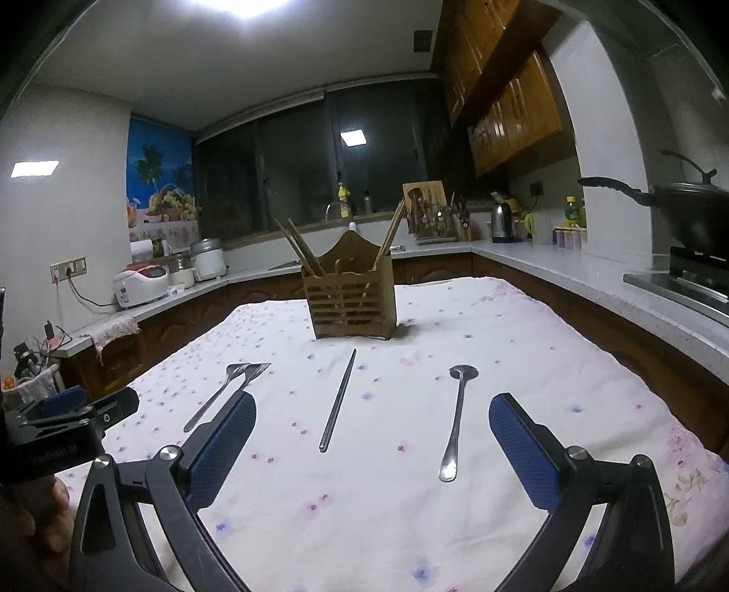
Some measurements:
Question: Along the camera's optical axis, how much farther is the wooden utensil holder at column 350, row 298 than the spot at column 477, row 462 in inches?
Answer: Roughly 10.7 inches.

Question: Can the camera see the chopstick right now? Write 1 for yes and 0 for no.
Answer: 1

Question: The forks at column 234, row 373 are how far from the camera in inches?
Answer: I'd say 15.3 inches.

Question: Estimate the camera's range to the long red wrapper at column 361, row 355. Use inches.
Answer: I can't answer that: there isn't a long red wrapper in the photo.

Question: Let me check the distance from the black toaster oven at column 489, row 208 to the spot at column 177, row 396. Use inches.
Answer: I can't find the black toaster oven in this picture.

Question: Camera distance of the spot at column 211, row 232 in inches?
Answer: I'd estimate 81.5 inches.

